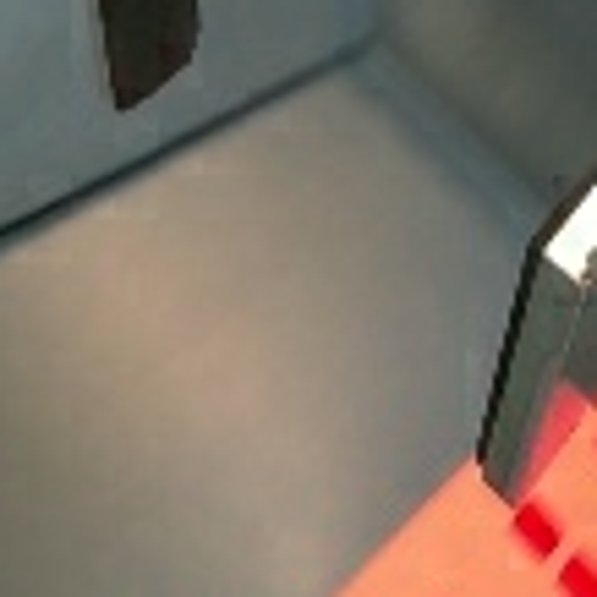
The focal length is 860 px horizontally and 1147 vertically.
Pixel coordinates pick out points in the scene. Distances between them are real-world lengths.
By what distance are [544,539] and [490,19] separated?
28.4 centimetres

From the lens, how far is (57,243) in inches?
17.24

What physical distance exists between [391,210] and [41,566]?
0.880ft

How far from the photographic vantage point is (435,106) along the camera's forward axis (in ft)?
1.921

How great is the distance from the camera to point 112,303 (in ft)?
1.400

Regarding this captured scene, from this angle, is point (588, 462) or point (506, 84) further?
point (506, 84)

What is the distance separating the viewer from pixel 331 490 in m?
0.401

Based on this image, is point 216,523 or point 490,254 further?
point 490,254

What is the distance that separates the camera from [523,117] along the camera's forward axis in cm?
55.1

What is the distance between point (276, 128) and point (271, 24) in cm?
5.2

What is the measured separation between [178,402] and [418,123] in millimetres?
249

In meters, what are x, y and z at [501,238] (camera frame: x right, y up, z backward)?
(0.124, 0.027, -0.531)

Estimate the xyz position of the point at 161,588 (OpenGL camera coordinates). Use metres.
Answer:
(-0.058, -0.092, -0.352)

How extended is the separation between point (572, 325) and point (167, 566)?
28.4 cm

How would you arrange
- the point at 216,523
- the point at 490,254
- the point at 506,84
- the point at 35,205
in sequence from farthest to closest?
the point at 506,84 > the point at 490,254 > the point at 35,205 > the point at 216,523

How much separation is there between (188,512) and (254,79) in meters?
0.238

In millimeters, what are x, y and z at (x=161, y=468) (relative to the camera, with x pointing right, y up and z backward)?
(-62, -58, -383)

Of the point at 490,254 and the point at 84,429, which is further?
the point at 490,254

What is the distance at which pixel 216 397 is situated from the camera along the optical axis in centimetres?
41.2

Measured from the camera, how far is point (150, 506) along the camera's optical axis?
37.1cm

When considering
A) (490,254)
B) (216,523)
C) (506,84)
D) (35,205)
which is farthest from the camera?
(506,84)

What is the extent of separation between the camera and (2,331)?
15.77 inches

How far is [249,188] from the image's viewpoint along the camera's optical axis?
1.630ft
